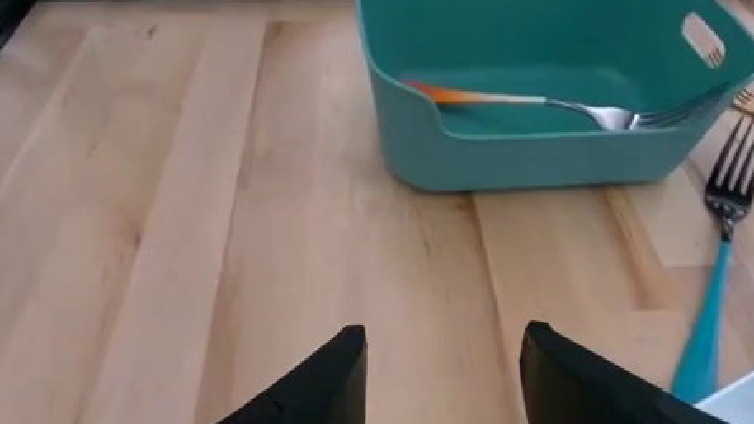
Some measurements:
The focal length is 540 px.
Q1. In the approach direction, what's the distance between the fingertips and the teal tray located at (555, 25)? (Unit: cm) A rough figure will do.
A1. 30

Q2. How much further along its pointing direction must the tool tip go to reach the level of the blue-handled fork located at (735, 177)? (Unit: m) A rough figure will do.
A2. 0.23

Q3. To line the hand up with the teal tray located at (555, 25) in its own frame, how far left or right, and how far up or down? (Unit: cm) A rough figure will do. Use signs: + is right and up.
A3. [10, 7]

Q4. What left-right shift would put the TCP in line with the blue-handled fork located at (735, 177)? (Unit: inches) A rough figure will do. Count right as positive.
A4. 8

